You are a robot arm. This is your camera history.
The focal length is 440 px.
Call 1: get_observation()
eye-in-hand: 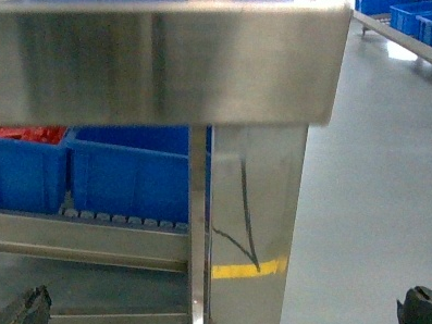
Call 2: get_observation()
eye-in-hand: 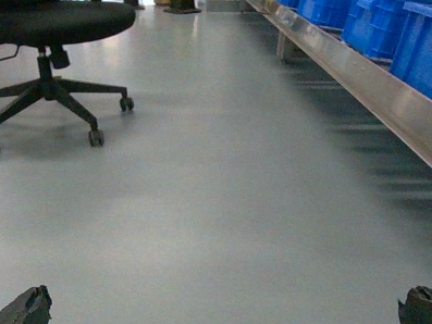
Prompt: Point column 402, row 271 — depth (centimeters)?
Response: Roughly 102.9 cm from the viewpoint.

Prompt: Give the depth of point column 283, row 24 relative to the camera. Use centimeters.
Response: The depth is 205.9 cm.

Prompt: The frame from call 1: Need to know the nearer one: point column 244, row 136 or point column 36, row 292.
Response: Should be point column 36, row 292.

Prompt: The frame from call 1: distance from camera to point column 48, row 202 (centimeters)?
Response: 92.4 cm from the camera.

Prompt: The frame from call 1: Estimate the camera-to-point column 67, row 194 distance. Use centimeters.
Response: 95.8 cm from the camera.

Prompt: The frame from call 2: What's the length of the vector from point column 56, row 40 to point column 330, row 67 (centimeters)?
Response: That's roughly 87.8 cm.

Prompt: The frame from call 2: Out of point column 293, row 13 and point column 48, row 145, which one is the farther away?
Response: The farther one is point column 293, row 13.

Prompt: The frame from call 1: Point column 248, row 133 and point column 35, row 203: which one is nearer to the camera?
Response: The closer one is point column 248, row 133.

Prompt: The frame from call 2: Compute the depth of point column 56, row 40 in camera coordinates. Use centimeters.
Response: The camera is 139.1 cm from point column 56, row 40.

